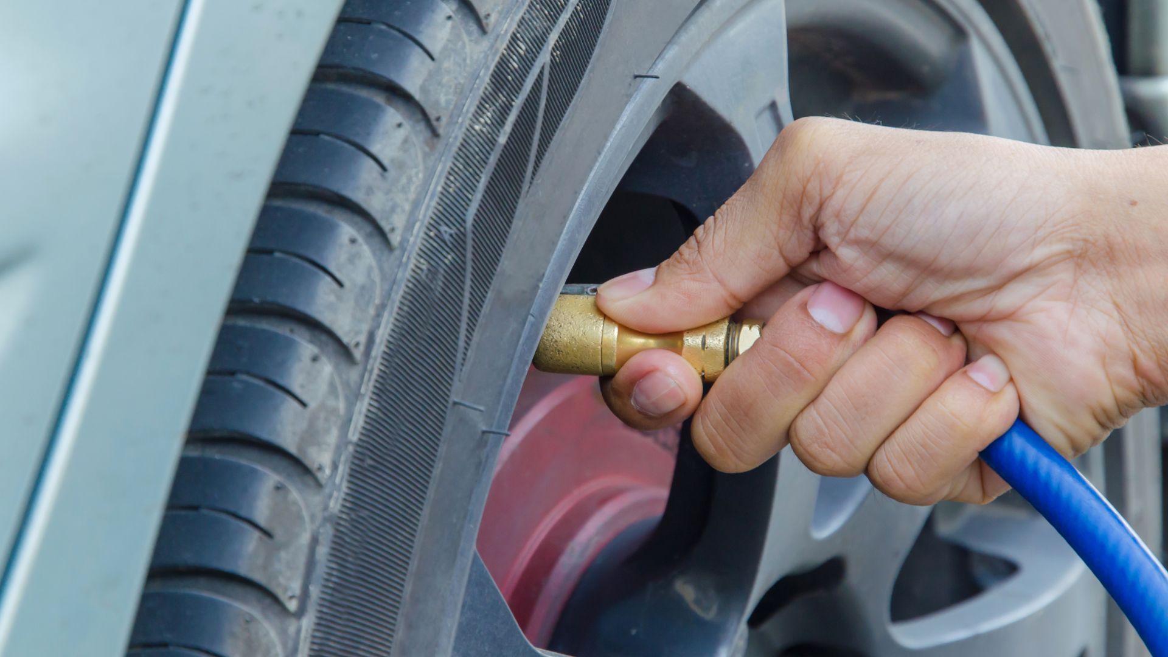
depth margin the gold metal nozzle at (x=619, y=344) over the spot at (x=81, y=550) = 10.0 cm.
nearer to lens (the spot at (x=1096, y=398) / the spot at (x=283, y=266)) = The spot at (x=283, y=266).
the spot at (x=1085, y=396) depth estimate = 36.9 cm.
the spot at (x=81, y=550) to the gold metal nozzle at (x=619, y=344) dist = 13.9 cm.
